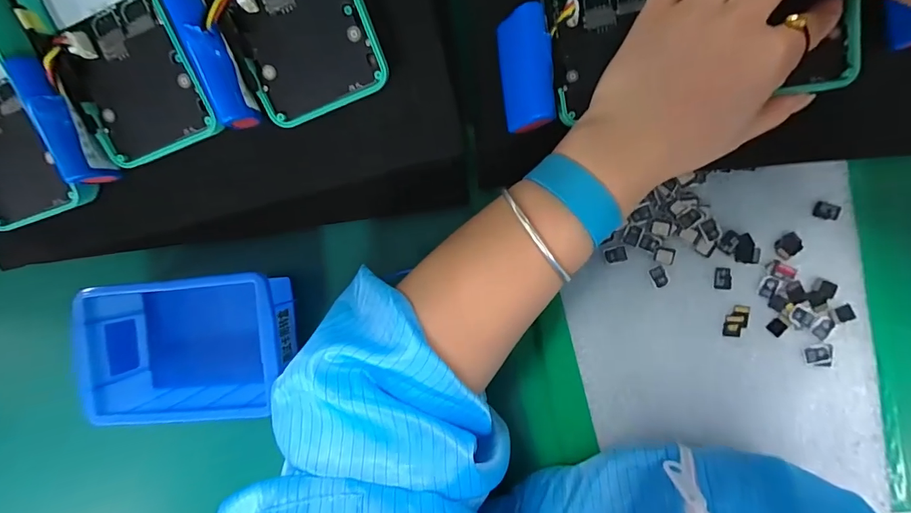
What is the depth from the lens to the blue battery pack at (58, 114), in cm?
23.6
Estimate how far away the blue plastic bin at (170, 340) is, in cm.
31.4
